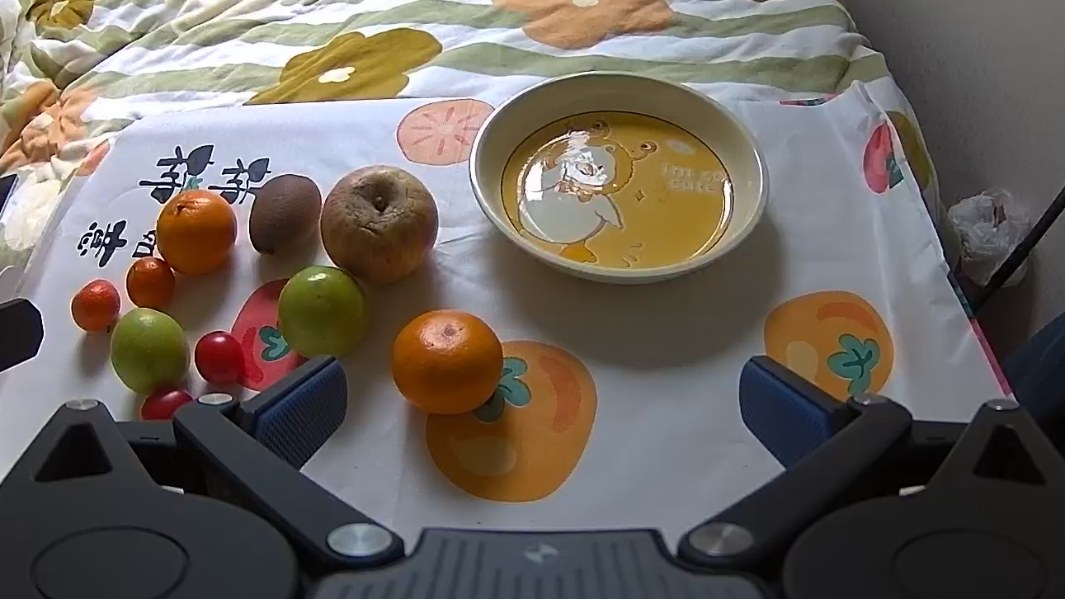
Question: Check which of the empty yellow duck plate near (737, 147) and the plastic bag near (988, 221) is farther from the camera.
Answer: That's the plastic bag.

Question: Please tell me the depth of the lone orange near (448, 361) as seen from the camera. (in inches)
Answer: Looks like 11.5 in.

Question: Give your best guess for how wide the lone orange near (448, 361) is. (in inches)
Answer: Best guess: 2.2 in.

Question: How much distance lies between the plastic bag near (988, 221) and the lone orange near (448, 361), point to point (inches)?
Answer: Straight line: 33.3 in.

